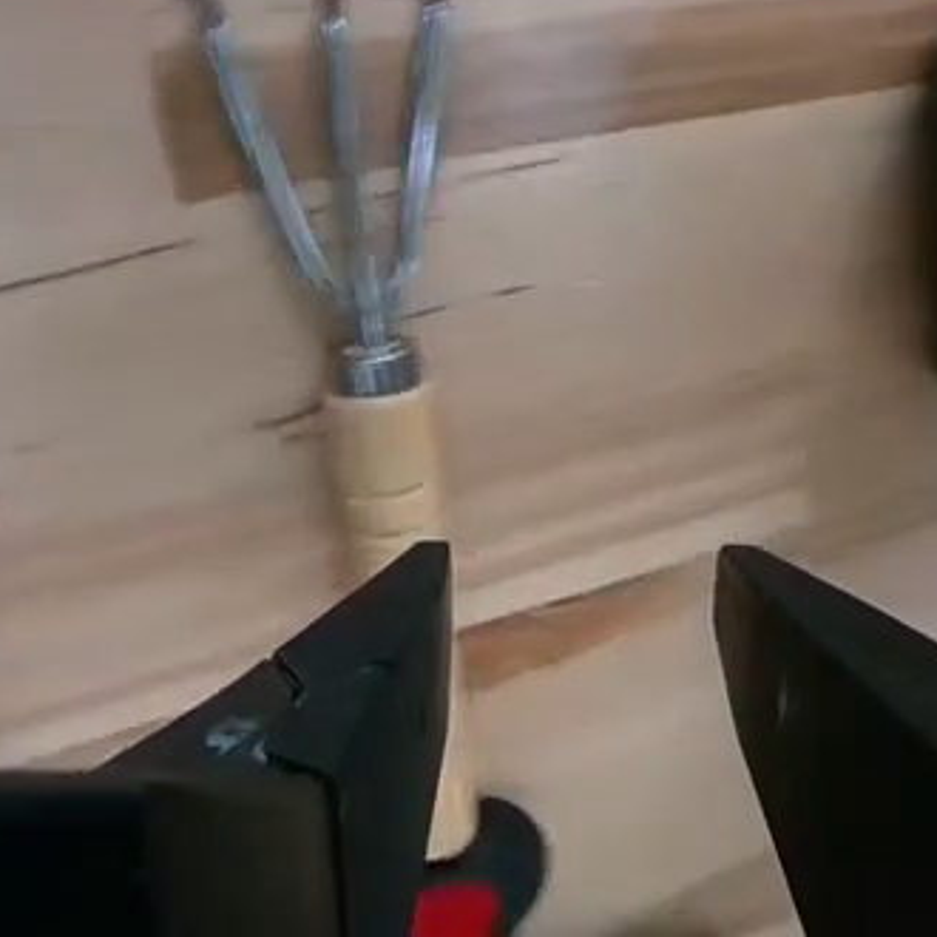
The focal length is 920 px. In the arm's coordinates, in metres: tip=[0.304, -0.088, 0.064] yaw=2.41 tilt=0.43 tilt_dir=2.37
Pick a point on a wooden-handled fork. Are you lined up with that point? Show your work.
Wooden-handled fork: pixel (356, 285)
Going straight down, the gripper lands at: (411, 430)
Offset right in the picture ≈ -0.005 m
Offset up in the picture ≈ 0.025 m
Picture right, in the arm's axes = (cos(yaw), sin(yaw)) = (cos(2.41), sin(2.41)) = (-0.744, 0.668)
Picture up, in the arm's axes = (-sin(yaw), cos(yaw)) = (-0.668, -0.744)
Move = offset right × picture right + offset up × picture up = -0.005 × (-0.744, 0.668) + 0.025 × (-0.668, -0.744) = (-0.013, -0.022) m
Target = tip + move = (0.304, -0.088) + (-0.013, -0.022) = (0.291, -0.110) m
Length of the move = √((-0.013)² + (-0.022)²) = 0.026 m
Lined up (within 0.02 m)? 0.026 ≥ 0.02, so no
